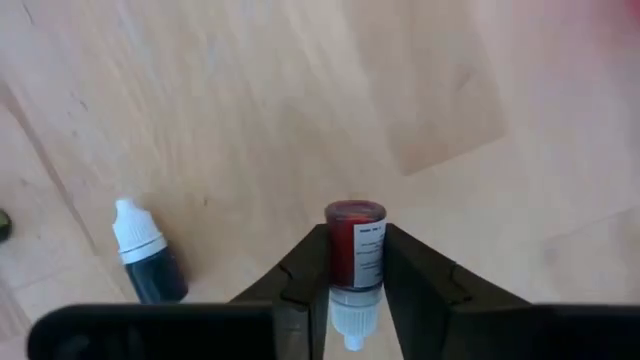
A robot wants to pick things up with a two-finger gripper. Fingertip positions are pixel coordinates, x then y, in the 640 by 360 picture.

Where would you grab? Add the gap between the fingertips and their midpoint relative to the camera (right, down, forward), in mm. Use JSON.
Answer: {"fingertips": [[114, 257], [196, 236]], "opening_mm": 40, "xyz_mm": [-75, 29, 144]}

